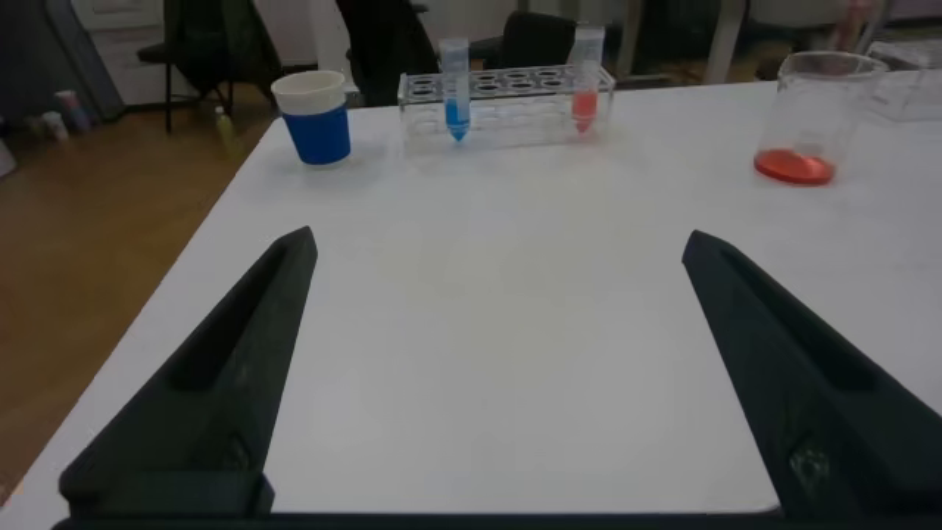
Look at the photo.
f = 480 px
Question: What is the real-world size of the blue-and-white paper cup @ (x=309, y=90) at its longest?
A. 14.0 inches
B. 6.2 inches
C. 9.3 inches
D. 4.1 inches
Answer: D

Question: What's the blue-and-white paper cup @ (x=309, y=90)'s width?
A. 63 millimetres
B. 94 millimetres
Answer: A

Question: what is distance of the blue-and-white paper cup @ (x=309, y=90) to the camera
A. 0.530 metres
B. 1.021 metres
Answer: A

